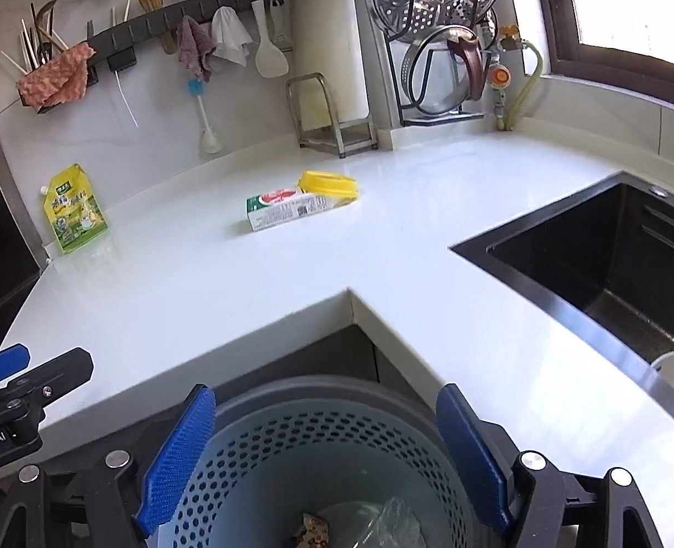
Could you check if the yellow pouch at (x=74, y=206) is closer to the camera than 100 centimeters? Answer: yep
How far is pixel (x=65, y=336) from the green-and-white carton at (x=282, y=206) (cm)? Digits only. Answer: 30.5
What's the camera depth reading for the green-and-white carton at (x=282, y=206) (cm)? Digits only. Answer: 38.8
